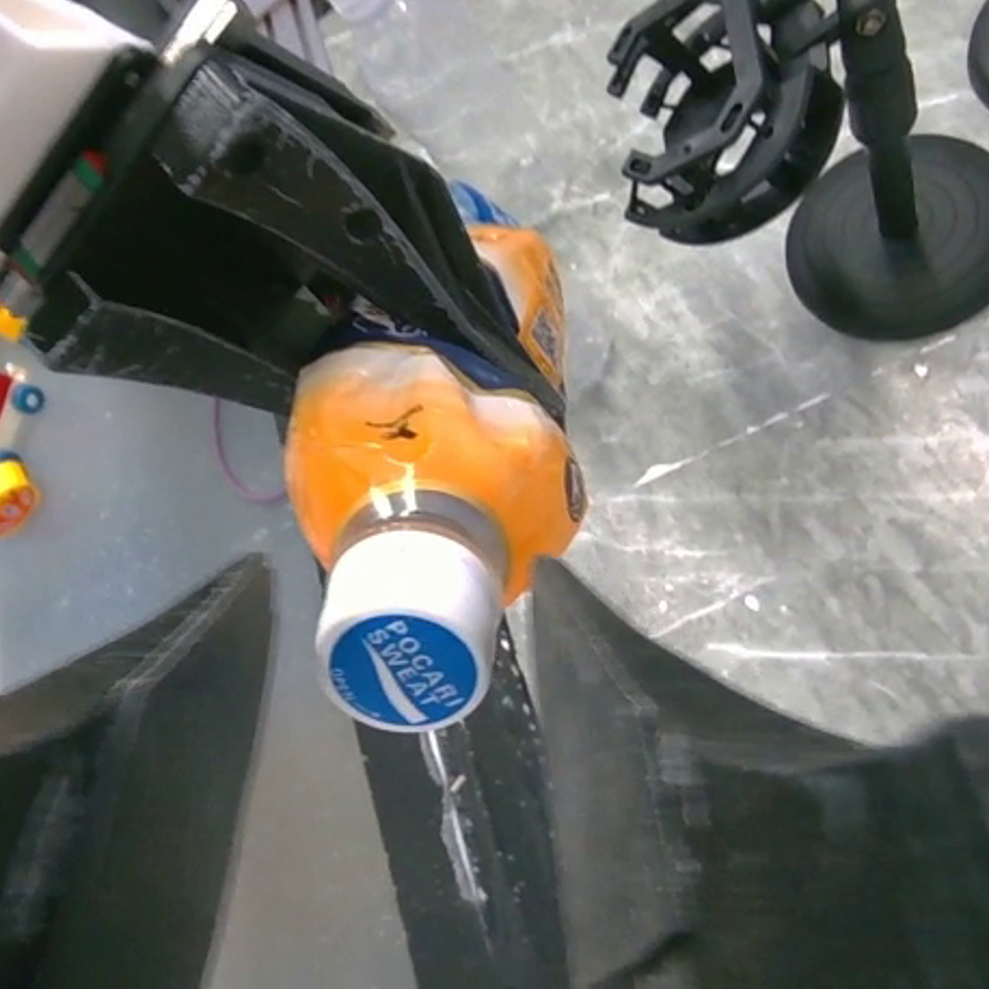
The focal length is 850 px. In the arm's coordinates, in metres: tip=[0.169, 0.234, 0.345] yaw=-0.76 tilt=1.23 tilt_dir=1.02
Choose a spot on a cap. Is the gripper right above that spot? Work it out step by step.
Cap: at (411, 601)
Spot straight below the gripper: (400, 571)
Offset right in the image ≈ 0.010 m
Offset up in the image ≈ -0.007 m
Image right, in the arm's axes = (cos(yaw), sin(yaw)) = (cos(-0.76), sin(-0.76)) = (0.725, -0.689)
Image up, in the arm's axes = (-sin(yaw), cos(yaw)) = (0.689, 0.725)
Move = offset right × image right + offset up × image up = 0.010 × (0.725, -0.689) + (-0.007) × (0.689, 0.725) = (0.002, -0.012) m
Target = tip + move = (0.169, 0.234) + (0.002, -0.012) = (0.171, 0.222) m
Distance to move = √(0.002² + (-0.012)²) = 0.012 m
Lined up (within 0.02 m)? 0.012 < 0.02, so yes
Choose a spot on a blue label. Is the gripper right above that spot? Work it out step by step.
Blue label: at (402, 670)
Spot straight below the gripper: (400, 571)
Offset right in the image ≈ 0.004 m
Offset up in the image ≈ -0.018 m
Image right, in the arm's axes = (cos(yaw), sin(yaw)) = (cos(-0.76), sin(-0.76)) = (0.725, -0.689)
Image up, in the arm's axes = (-sin(yaw), cos(yaw)) = (0.689, 0.725)
Move = offset right × image right + offset up × image up = 0.004 × (0.725, -0.689) + (-0.018) × (0.689, 0.725) = (-0.010, -0.016) m
Target = tip + move = (0.169, 0.234) + (-0.010, -0.016) = (0.159, 0.218) m
Distance to move = √((-0.010)² + (-0.016)²) = 0.019 m
Lined up (within 0.02 m)? 0.019 < 0.02, so yes
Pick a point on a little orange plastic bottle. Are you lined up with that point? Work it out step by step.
Little orange plastic bottle: at (430, 476)
Spot straight below the gripper: (400, 571)
Offset right in the image ≈ 0.004 m
Offset up in the image ≈ 0.018 m
Image right, in the arm's axes = (cos(yaw), sin(yaw)) = (cos(-0.76), sin(-0.76)) = (0.725, -0.689)
Image up, in the arm's axes = (-sin(yaw), cos(yaw)) = (0.689, 0.725)
Move = offset right × image right + offset up × image up = 0.004 × (0.725, -0.689) + 0.018 × (0.689, 0.725) = (0.015, 0.010) m
Target = tip + move = (0.169, 0.234) + (0.015, 0.010) = (0.184, 0.244) m
Distance to move = √(0.015² + 0.010²) = 0.018 m
Lined up (within 0.02 m)? 0.018 < 0.02, so yes
